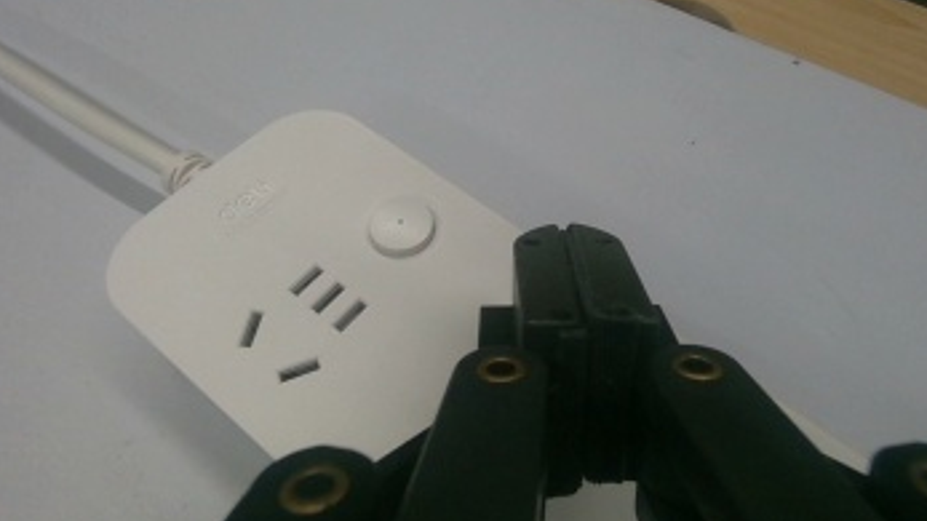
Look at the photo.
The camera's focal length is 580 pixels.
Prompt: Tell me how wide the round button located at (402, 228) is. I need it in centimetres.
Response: 1.5

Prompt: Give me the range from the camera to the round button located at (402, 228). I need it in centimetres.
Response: 12.7

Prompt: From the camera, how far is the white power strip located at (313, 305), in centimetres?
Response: 11.8

